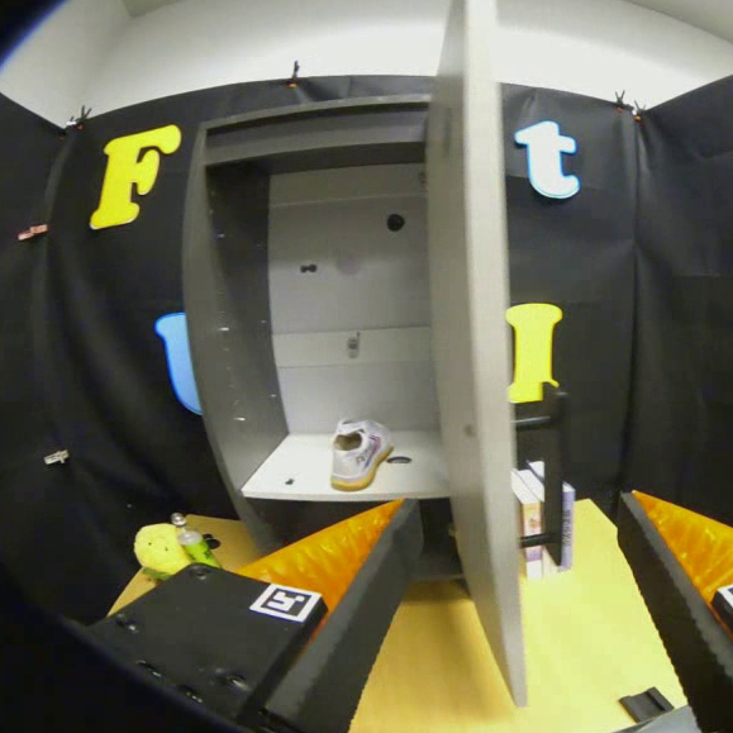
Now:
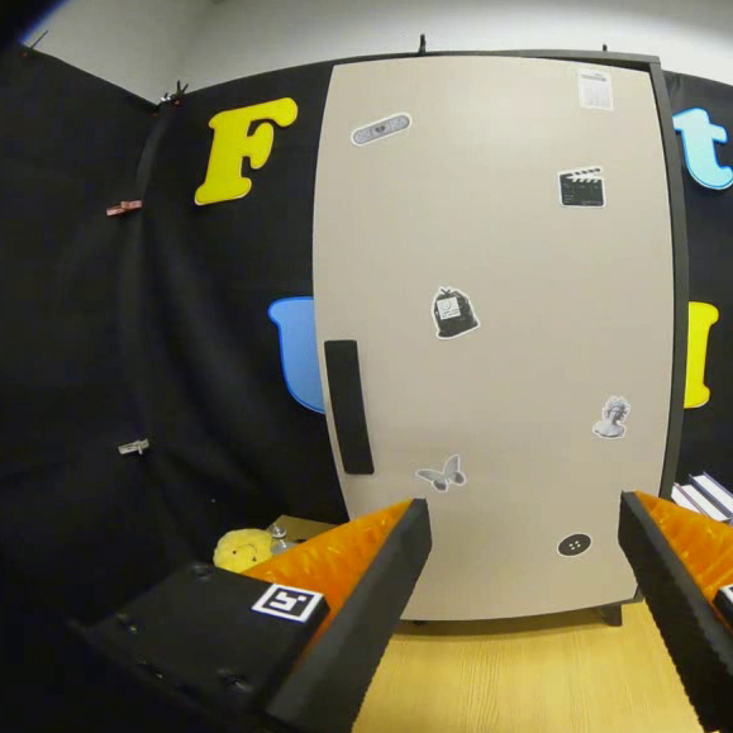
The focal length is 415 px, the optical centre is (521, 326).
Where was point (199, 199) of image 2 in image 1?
[94, 223]
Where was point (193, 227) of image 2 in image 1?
[90, 249]
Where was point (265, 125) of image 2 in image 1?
[151, 153]
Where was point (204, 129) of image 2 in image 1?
[100, 155]
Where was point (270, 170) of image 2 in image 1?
[154, 196]
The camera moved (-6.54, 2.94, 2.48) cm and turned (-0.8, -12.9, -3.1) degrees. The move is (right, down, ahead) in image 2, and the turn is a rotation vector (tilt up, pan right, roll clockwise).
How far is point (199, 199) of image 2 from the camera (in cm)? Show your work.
In image 1: (94, 223)
Lens distortion: too large to triangulate
Estimated depth: about 79.4 cm
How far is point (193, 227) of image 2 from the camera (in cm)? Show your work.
In image 1: (90, 249)
Lens distortion: too large to triangulate
Estimated depth: about 80.1 cm
